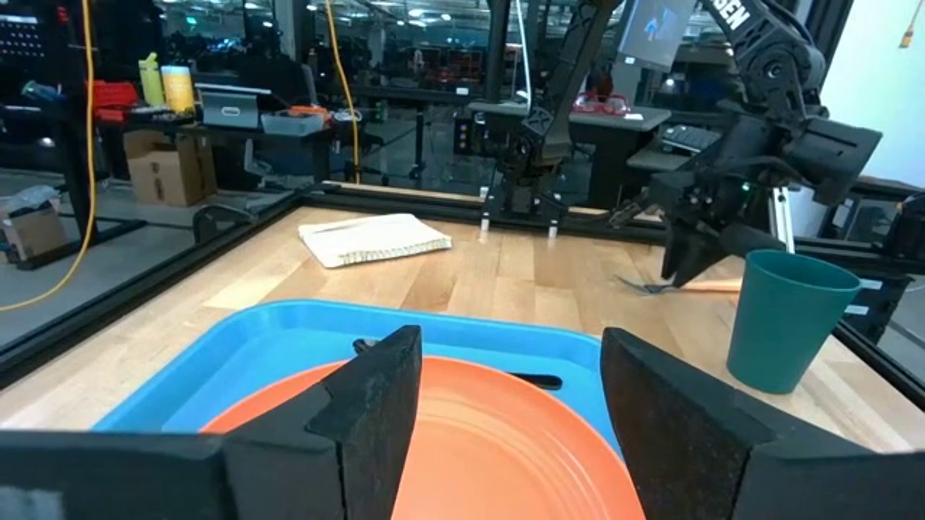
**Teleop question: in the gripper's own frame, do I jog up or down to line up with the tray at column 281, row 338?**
Go down.

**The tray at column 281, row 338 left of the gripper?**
Yes.

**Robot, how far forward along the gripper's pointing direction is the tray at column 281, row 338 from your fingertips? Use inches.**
Something like 10.8 in.

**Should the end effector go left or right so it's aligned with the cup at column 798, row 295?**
Easy: right.

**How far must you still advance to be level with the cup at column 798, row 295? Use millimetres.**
245 mm.

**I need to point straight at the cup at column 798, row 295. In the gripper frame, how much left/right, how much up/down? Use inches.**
Go 10.0 in right and 3.7 in down.

